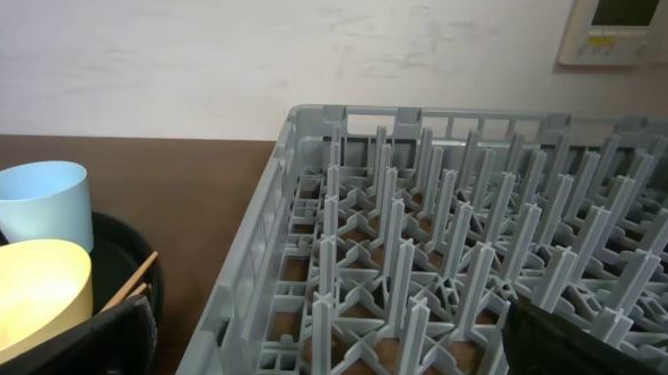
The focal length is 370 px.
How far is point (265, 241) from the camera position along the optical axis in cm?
26.6

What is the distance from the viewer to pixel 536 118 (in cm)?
48.9

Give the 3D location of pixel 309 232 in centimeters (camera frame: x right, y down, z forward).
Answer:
(-2.7, 4.7, 39.2)

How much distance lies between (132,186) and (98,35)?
256mm

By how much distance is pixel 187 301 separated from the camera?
31.9cm

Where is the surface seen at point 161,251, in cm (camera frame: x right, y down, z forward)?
(-17.9, 6.6, 37.5)

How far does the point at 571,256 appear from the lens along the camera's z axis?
0.779 ft

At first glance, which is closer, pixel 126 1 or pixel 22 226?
pixel 22 226

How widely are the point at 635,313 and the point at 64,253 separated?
488 millimetres

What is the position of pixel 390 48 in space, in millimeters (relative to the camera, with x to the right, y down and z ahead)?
(85, -210, 550)

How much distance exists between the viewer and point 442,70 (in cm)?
56.6

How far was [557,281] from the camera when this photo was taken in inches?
9.62

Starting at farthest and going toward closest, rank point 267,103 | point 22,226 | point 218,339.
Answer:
point 267,103 > point 22,226 > point 218,339

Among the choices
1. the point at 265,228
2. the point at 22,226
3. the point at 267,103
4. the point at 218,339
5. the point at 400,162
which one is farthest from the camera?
the point at 267,103

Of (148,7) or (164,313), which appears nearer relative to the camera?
(164,313)

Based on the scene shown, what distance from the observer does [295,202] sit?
42.4cm

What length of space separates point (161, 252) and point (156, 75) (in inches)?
13.21

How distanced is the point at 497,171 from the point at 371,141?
0.17 m

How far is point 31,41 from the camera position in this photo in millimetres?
550

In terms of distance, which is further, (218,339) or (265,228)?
(265,228)

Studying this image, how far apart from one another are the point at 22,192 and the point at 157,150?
264mm

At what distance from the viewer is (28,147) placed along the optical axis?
23.05 inches

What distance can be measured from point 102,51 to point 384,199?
1.677 feet
